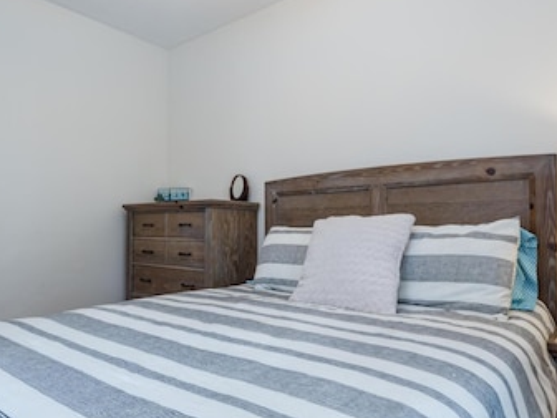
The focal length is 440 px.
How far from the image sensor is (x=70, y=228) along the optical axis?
2.91 metres

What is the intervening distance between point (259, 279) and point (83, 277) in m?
1.48

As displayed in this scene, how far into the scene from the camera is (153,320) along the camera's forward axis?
4.64 ft

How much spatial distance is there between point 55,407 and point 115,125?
2795 millimetres

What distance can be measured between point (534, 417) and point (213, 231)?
177cm

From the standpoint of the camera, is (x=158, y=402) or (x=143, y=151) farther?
(x=143, y=151)

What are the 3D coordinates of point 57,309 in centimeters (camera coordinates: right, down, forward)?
(-149, 68, 283)

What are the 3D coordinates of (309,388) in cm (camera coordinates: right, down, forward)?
(6, 35, 85)

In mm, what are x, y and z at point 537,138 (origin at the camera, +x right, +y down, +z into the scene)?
(1118, -301, 2043)

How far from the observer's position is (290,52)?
2859 millimetres

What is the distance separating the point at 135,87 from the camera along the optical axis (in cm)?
335

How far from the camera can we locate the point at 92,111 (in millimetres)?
3047

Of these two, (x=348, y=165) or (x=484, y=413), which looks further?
(x=348, y=165)

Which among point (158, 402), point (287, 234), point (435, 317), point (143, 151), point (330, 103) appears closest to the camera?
point (158, 402)

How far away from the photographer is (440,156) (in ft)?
7.48

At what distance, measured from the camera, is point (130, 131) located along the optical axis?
3307 millimetres

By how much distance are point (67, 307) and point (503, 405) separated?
2701 mm

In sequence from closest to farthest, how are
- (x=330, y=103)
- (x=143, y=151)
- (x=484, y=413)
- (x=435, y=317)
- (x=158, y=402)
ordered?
1. (x=158, y=402)
2. (x=484, y=413)
3. (x=435, y=317)
4. (x=330, y=103)
5. (x=143, y=151)

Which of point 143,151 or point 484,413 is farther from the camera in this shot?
point 143,151

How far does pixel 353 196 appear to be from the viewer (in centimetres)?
243

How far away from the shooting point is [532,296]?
6.00 ft

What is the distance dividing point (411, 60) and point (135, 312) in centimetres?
187

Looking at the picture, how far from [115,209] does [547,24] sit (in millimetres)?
2744
